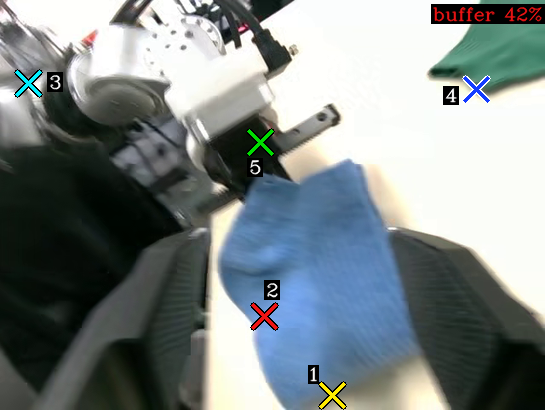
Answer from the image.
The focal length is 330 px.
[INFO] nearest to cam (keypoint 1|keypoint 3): keypoint 1
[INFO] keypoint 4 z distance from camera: 9.8 inches
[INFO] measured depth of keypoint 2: 7.1 inches
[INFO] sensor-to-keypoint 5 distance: 7.9 inches
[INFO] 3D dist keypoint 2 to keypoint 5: 3.9 inches
